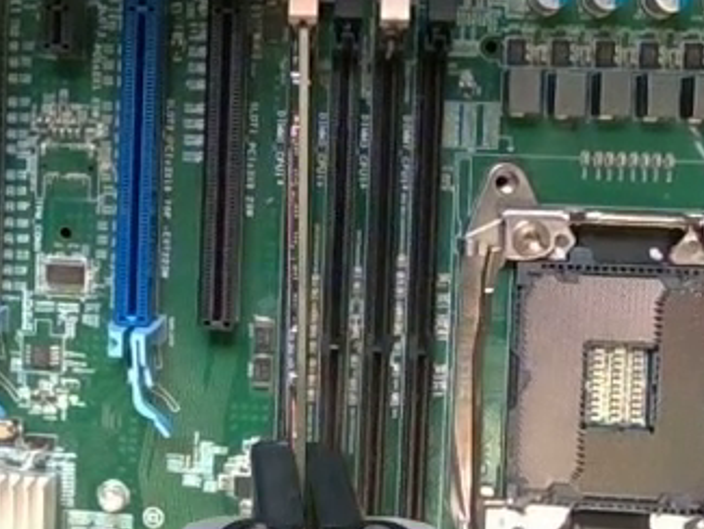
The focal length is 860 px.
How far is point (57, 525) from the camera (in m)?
0.21
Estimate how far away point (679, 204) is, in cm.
20.1
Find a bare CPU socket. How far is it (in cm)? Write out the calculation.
Location: (618, 380)
Opposite edges: (612, 507), (624, 265)
Size in pixels = √((624 − 612)² + (507 − 265)²) = 242 px
Physical size ≈ 5.8 cm
Depth = focal length × physical size / size in pixels = 860 × 5.8 / 242 = 20.6 cm
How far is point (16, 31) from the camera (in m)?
0.21
